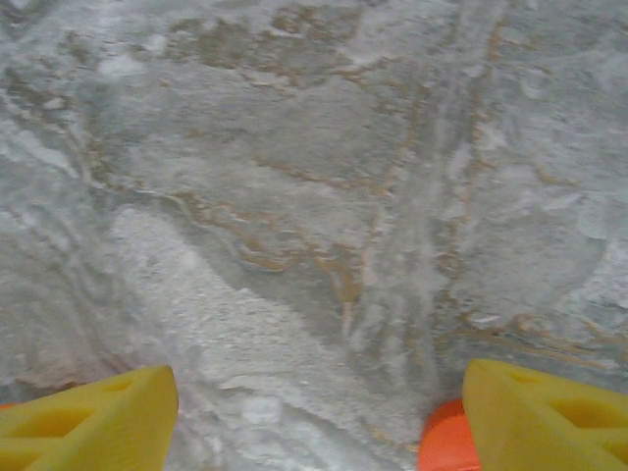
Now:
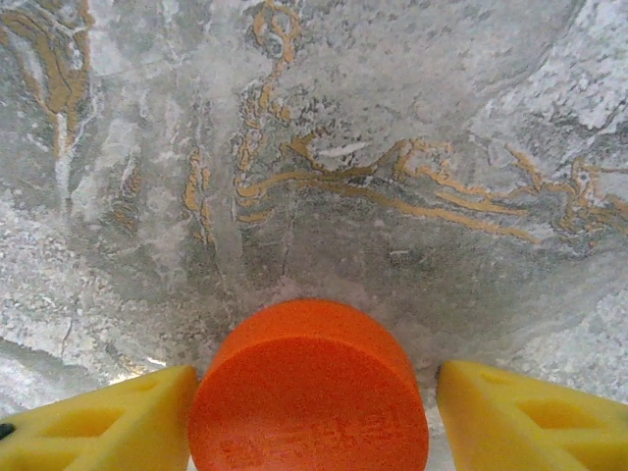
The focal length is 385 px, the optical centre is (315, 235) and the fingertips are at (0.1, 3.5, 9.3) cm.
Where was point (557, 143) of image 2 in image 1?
[608, 316]
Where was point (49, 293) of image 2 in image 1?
[333, 388]
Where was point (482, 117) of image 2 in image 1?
[561, 303]
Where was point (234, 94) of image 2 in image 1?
[430, 293]
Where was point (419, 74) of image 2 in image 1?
[523, 283]
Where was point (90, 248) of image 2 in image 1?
[356, 365]
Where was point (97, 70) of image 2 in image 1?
[365, 283]
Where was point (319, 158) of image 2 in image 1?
[475, 323]
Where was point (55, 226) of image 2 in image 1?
[340, 353]
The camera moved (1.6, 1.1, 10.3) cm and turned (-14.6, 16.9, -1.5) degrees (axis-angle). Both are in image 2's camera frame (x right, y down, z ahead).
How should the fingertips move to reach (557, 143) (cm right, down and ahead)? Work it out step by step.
In image 1: (608, 316)
Lens distortion: small
Corrected for the turn = (608, 316) rotated by (14.6, -16.9, 1.5) degrees = (453, 217)
Disparity in x = 453 - 557 = -104 px
Pixels from centre = 453 - 315 = 138 px
Depth = (focal length × move right - pixels from centre × move ahead) / disparity = (385 × 1.6 - 138 × 10.3) / (-104) = (616 - 1421.4) / (-104) = -805.4 / (-104) = 7.7 cm
Right of the camera = (x - centre x) × depth / focal length = (557 - 315) × 7.7 / 385 = 4.8 cm
Down from the camera = (y - centre y) × depth / focal length = (143 - 235) × 7.7 / 385 = -1.8 cm
From the fingertips = (right, down, depth) - fingertips = (4.8, -1.8, 7.7) - (0.1, 3.5, 9.3) = (4.7, -5.3, -1.6) cm
Would closing now pinch that exact spot? no
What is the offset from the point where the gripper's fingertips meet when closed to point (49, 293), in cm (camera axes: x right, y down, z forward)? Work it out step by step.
In image 1: (333, 388)
Lens distortion: small
Corrected for the turn = (333, 388) rotated by (14.6, -16.9, 1.5) degrees = (217, 284)
Disparity in x = 217 - 49 = 168 px
Pixels from centre = 217 - 315 = -98 px
Depth = (focal length × move right - pixels from centre × move ahead) / disparity = (385 × 1.6 - (-98) × 10.3) / 168 = (616 - (-1009.4)) / 168 = 1625.4 / 168 = 9.7 cm
Right of the camera = (x - centre x) × depth / focal length = (49 - 315) × 9.7 / 385 = -6.7 cm
Down from the camera = (y - centre y) × depth / focal length = (293 - 235) × 9.7 / 385 = 1.5 cm
From the fingertips = (right, down, depth) - fingertips = (-6.7, 1.5, 9.7) - (0.1, 3.5, 9.3) = (-6.8, -2.0, 0.4) cm
Would closing now pinch that exact spot? no
